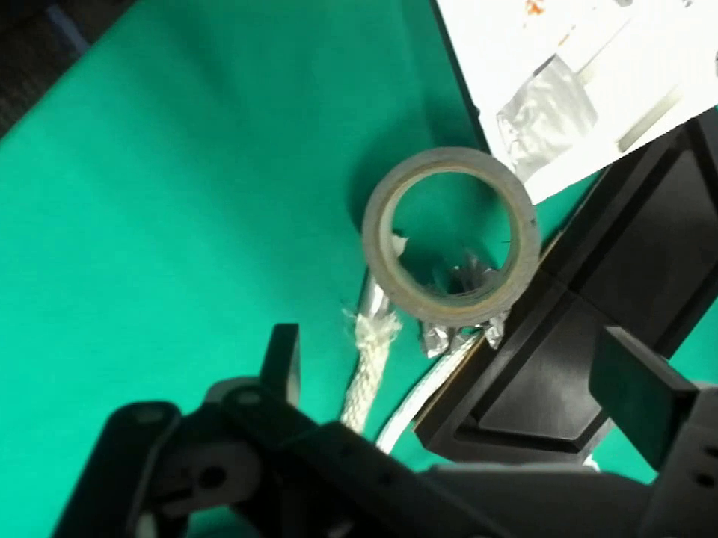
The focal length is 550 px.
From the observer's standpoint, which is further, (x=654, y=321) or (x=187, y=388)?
(x=654, y=321)

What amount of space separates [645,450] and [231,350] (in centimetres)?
27.7

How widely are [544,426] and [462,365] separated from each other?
10.3 centimetres

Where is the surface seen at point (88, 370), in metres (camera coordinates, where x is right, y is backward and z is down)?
(-0.170, -0.339, 0.064)

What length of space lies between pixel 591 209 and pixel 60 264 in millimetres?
346

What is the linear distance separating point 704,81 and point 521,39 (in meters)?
0.139

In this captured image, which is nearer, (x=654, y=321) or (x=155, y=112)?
(x=155, y=112)

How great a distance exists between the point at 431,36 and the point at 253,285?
18.3cm

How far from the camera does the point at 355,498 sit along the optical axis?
0.264ft

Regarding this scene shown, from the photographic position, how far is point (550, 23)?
0.322 meters

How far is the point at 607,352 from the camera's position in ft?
0.505

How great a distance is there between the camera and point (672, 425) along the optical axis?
12.6 cm

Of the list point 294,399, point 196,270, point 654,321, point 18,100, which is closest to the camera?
point 294,399

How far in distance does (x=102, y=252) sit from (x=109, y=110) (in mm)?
81

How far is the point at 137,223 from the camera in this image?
31.3cm

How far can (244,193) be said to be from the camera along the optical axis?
32.3 cm

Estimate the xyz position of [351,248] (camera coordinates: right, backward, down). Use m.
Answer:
(-0.005, -0.358, -0.013)

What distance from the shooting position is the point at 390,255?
13.18 inches

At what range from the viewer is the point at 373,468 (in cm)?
8.7

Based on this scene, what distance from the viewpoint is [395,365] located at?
40.5 cm

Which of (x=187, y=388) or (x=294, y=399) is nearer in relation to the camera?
(x=294, y=399)

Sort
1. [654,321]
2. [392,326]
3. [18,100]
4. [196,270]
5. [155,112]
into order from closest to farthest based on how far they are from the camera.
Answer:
[155,112] → [196,270] → [392,326] → [654,321] → [18,100]

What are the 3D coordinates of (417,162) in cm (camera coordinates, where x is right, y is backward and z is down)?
(3.4, -31.9, -6.2)
